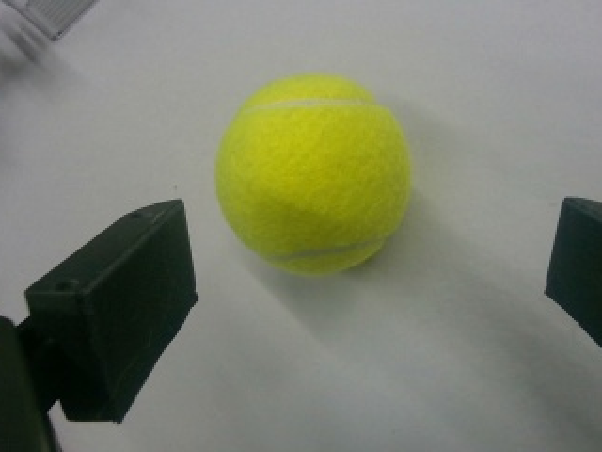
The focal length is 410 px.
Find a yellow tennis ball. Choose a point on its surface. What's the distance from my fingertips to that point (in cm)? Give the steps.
Where the fingertips would meet: at (374, 249), depth ≈ 11.2 cm
Yellow tennis ball: at (313, 172), depth ≈ 10.9 cm
Forward = object depth - fingertip depth = 10.9 - 11.2 = -0.3 cm
Right of the fingertips ≈ -1.6 cm
Down from the fingertips ≈ -2.1 cm
Distance = √(forward² + right² + down²) = √((-0.3)² + (-1.6)² + (-2.1)²) = 2.7 cm
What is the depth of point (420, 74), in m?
0.19
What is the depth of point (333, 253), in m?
0.12
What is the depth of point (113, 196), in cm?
22.5
